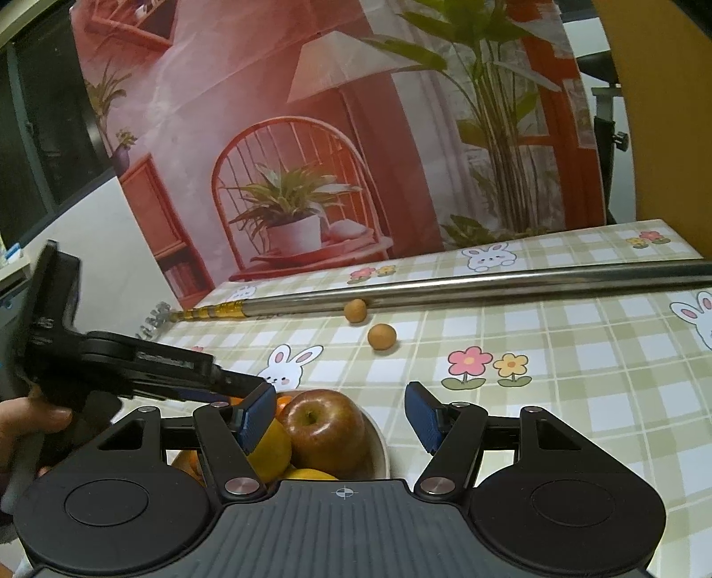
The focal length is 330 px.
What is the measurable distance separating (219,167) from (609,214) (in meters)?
1.141

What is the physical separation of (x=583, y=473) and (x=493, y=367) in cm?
23.1

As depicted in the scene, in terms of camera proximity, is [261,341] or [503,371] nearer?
[503,371]

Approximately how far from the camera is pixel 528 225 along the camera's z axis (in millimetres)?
619

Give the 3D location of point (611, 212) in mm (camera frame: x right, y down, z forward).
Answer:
(845, -312, 760)

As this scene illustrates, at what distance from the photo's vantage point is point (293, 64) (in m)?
0.559

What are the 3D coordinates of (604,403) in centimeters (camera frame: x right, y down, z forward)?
(19.5, 6.9, 18.4)

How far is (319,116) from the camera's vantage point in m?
0.618

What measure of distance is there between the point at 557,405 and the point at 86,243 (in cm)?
167.9

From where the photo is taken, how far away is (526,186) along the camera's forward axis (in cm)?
57.8

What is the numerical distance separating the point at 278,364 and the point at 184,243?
27.33 inches

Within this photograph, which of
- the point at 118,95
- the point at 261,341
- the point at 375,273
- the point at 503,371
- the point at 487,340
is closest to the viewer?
the point at 503,371

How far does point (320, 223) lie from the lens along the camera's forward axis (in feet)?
2.514

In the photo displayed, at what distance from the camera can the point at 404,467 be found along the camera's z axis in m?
0.220

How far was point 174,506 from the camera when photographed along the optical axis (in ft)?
0.155

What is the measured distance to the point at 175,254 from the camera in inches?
36.53

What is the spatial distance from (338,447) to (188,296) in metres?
0.970

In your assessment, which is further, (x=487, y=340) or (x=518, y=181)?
(x=518, y=181)

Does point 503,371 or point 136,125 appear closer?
point 503,371

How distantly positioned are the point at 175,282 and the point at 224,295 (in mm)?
421

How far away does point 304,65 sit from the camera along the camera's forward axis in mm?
555

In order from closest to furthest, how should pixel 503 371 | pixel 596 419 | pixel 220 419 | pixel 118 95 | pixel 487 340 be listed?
pixel 220 419
pixel 596 419
pixel 503 371
pixel 487 340
pixel 118 95

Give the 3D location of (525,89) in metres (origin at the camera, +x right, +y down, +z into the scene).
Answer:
(0.355, -0.434, 0.468)
